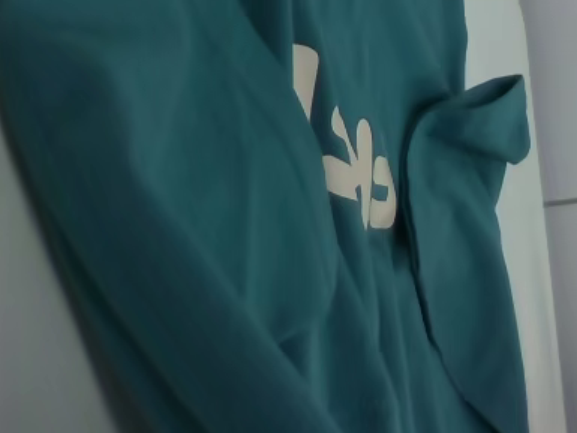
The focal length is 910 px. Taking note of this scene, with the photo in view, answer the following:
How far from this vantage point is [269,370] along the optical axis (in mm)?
212

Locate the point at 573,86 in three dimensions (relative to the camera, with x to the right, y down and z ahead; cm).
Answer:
(28.4, -13.2, 94.5)

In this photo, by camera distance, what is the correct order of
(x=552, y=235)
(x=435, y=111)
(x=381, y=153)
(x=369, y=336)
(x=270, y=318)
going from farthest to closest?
(x=552, y=235) > (x=435, y=111) > (x=381, y=153) > (x=369, y=336) > (x=270, y=318)

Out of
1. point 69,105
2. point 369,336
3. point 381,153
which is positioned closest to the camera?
point 69,105

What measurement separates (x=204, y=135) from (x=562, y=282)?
0.739 metres

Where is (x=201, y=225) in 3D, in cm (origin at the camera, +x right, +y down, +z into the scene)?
(-2.3, 0.2, 24.1)

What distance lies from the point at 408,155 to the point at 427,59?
0.076 metres

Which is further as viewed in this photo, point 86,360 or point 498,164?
point 498,164

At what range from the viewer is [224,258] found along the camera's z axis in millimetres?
249

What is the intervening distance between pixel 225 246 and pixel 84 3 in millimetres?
79

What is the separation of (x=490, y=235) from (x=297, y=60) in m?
0.221

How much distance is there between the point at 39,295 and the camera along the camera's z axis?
193 mm

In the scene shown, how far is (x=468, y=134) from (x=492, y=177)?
0.038 meters

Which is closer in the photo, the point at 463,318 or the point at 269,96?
the point at 269,96

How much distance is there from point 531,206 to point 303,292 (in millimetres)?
590

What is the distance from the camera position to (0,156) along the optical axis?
187 millimetres

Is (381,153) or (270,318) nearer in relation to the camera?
(270,318)

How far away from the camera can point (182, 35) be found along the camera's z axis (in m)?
0.237

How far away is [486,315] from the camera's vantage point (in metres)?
0.504

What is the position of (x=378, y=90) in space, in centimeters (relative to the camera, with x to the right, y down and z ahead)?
(4.2, -5.9, 43.0)

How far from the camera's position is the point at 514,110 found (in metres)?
0.530

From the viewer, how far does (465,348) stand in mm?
493

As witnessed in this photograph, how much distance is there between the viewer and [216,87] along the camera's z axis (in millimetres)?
260
